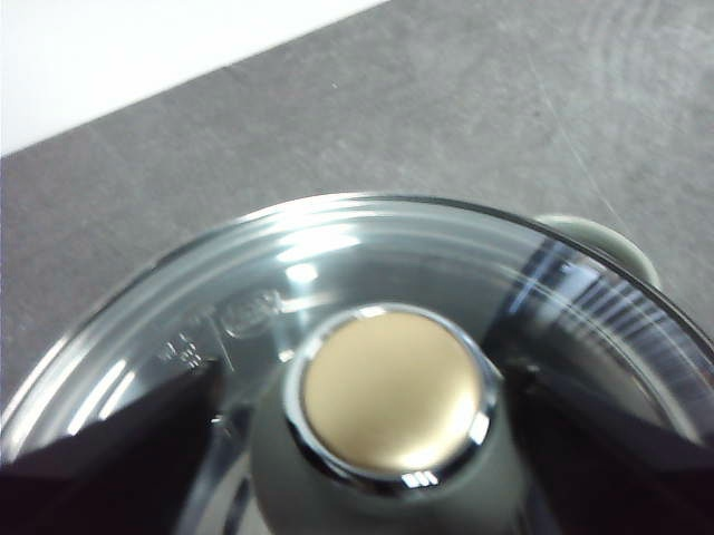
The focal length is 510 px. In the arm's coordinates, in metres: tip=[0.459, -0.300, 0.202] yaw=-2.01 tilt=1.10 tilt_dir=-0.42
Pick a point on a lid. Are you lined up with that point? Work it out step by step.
Lid: pixel (249, 290)
Going straight down, the gripper lands at: (369, 389)
Offset right in the image ≈ -0.050 m
Offset up in the image ≈ 0.071 m
Image right, in the arm's axes = (cos(yaw), sin(yaw)) = (cos(-2.01), sin(-2.01)) = (-0.425, -0.905)
Image up, in the arm's axes = (-sin(yaw), cos(yaw)) = (0.905, -0.425)
Move = offset right · image right + offset up · image up = -0.050 · (-0.425, -0.905) + 0.071 · (0.905, -0.425) = (0.086, 0.015) m
Target = tip + move = (0.459, -0.300) + (0.086, 0.015) = (0.545, -0.285) m
Distance to move = √(0.086² + 0.015²) = 0.087 m
Lined up (within 0.02 m)? 0.087 ≥ 0.02, so no
